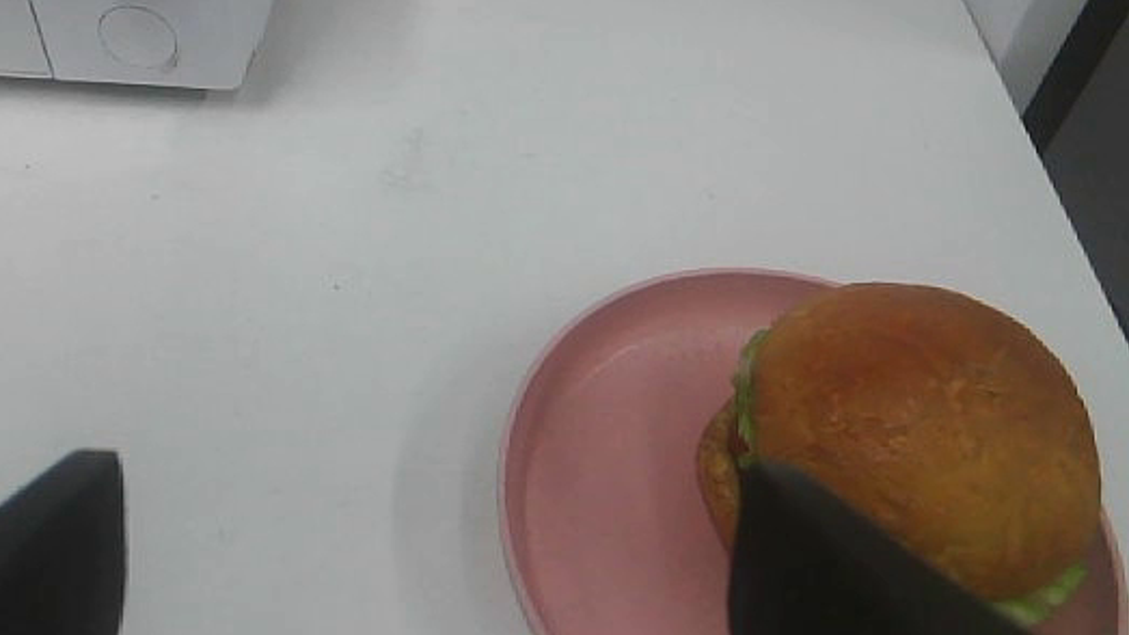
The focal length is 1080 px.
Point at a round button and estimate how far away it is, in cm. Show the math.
Location: (134, 33)
Opposite edges: (100, 38), (175, 38)
Apparent size = 175 - 100 = 75 px
Real size ≈ 3.5 cm
Depth = focal length * real size / apparent size = 1080 * 3.5 / 75 = 50.4 cm
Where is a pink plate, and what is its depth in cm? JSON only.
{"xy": [616, 551], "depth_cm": 36.1}
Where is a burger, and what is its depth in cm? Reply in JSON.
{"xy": [912, 398], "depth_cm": 29.3}
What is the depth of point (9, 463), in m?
0.396
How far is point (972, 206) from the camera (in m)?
0.490
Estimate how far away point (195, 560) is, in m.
0.369
